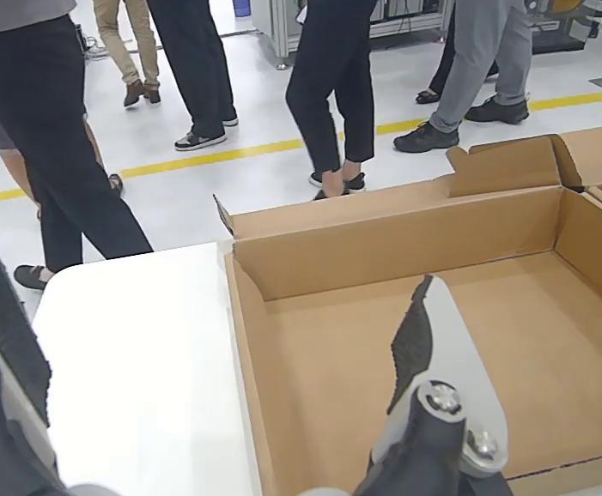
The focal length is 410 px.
Prompt: What's the depth of pixel (423, 155) in this frame? Tell me briefly.
Response: Maybe 2.02 metres.

Prompt: Does the gap between the lens and pixel (141, 293) exceed 0.9 metres? Answer yes or no.
Response: No

Prompt: how far between pixel (335, 179) and pixel (592, 66)
Tell me briefly.
Response: Around 2.02 metres, point to point.

Prompt: i need the depth for pixel (222, 19)
Answer in a sentence.
Response: It's about 4.20 metres away.

Prompt: Depth-wise, pixel (335, 179) or pixel (205, 173): which comes first? Answer in a sentence.
Response: Pixel (335, 179) is the nearer one.

Prompt: Depth reading at pixel (592, 66)? Answer in a sentence.
Response: The depth is 2.71 metres.

